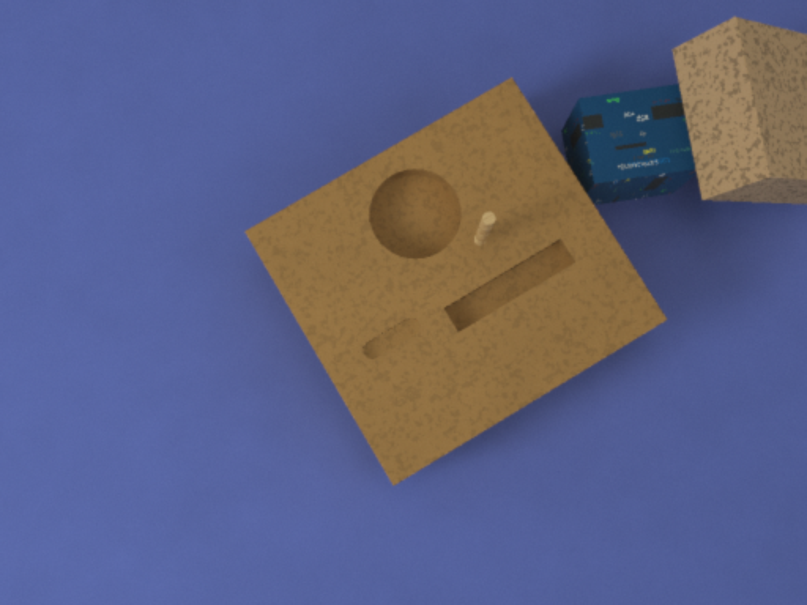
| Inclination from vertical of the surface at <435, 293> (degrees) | 90 |
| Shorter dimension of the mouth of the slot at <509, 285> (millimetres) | 16 |
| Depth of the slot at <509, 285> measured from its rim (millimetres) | 9 |
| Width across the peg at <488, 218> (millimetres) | 7 |
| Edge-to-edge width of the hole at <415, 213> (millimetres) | 52 |
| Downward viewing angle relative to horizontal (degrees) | 82 |
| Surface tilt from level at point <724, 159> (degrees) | 55 |
